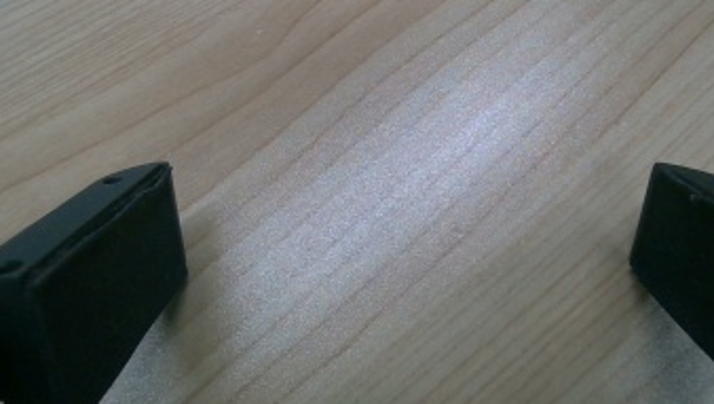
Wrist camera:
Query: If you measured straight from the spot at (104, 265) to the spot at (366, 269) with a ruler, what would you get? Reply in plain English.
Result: It's about 48 mm.
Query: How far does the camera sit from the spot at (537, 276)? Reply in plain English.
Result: 95 mm, roughly.
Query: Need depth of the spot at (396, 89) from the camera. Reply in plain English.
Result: I'd say 112 mm.
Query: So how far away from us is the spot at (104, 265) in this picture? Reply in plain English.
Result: About 66 mm.
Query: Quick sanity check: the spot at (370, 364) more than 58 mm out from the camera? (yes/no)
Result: Yes
